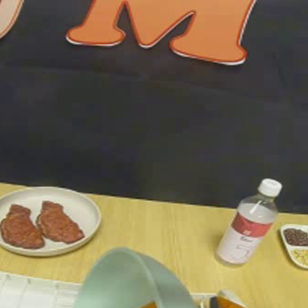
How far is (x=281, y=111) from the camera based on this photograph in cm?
59.0

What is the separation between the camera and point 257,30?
52.9cm

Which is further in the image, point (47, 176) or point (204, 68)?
point (47, 176)

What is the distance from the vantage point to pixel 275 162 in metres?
0.638

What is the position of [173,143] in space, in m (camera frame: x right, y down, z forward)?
(0.040, -0.026, 0.625)

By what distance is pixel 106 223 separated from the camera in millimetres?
526

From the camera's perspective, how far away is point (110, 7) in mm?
517

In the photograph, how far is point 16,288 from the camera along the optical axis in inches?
13.09

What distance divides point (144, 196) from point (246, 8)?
1.674 ft

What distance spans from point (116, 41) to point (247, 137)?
0.348 m

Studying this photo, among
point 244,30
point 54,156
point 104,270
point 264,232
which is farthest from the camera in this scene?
point 54,156

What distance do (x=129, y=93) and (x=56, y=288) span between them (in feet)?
1.383

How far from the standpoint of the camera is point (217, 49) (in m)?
0.547

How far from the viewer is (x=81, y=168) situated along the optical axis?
0.650m

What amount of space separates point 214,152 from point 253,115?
0.123 m

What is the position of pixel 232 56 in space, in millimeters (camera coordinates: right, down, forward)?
(147, -222, 550)

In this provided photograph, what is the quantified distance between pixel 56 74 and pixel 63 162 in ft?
0.719

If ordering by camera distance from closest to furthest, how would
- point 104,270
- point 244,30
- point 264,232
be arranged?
point 104,270, point 264,232, point 244,30

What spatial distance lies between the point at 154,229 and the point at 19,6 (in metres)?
0.586

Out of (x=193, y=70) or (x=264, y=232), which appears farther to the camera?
(x=193, y=70)

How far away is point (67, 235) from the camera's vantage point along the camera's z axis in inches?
17.74

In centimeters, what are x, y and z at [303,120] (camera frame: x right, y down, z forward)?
(32.0, -9.3, 59.6)

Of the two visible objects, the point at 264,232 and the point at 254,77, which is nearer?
the point at 264,232
